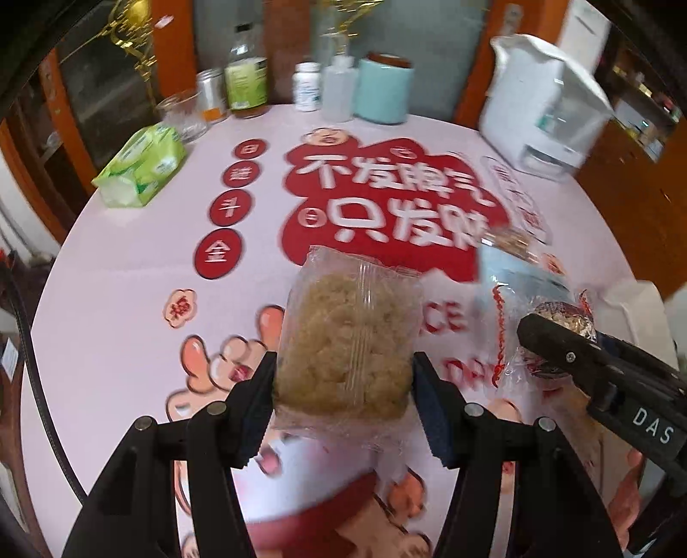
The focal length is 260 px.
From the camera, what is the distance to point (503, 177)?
15.39 inches

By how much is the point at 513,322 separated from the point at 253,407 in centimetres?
24.0

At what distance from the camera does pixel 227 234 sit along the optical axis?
25.9 centimetres

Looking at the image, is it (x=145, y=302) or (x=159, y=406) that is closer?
(x=159, y=406)

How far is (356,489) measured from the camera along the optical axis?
158 millimetres

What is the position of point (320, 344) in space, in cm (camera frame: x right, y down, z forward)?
(-0.8, 2.0, 9.9)

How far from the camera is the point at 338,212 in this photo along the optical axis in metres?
0.288

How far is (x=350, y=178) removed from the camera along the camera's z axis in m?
0.323

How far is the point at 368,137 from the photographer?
15.27 inches

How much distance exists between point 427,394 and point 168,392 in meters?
0.204

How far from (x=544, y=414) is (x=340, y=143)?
454 mm

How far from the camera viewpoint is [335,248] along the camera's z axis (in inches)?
10.34

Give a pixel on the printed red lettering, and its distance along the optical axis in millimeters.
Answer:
(432, 326), 231 millimeters

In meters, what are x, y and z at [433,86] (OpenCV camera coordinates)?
(0.212, -0.472, 0.446)

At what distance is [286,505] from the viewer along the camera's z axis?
146mm

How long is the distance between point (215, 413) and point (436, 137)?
1.755 feet

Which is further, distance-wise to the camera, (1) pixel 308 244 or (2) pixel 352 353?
(1) pixel 308 244

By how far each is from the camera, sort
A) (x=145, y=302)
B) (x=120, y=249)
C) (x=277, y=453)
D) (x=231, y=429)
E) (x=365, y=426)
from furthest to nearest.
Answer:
(x=120, y=249), (x=145, y=302), (x=277, y=453), (x=365, y=426), (x=231, y=429)

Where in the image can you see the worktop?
(107, 300)
